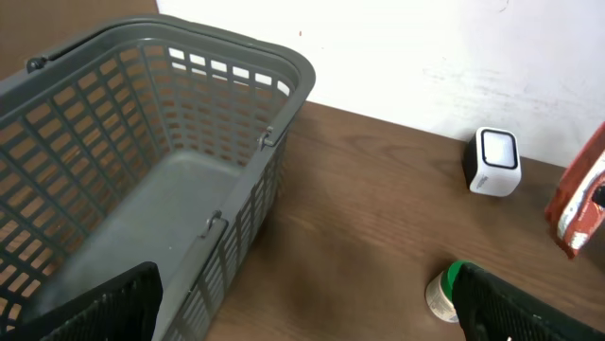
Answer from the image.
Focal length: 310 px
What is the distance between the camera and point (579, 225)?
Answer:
I'd say 12.8 inches.
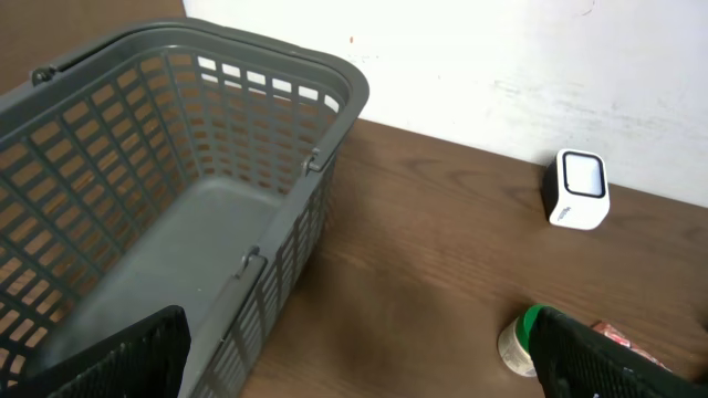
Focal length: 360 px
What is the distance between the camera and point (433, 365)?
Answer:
I'd say 18.4 inches.
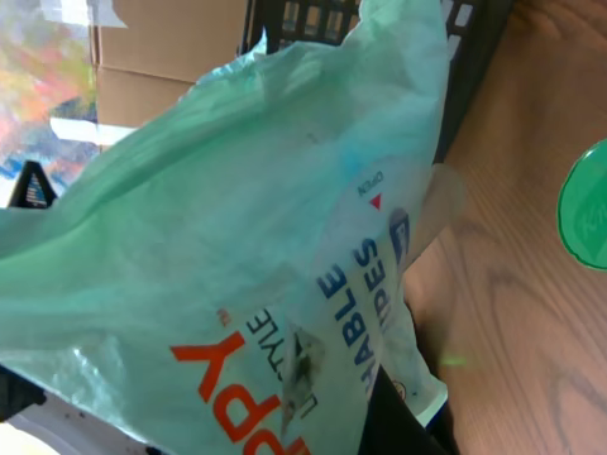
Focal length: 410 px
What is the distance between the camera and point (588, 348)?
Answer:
I'd say 11.4 inches.
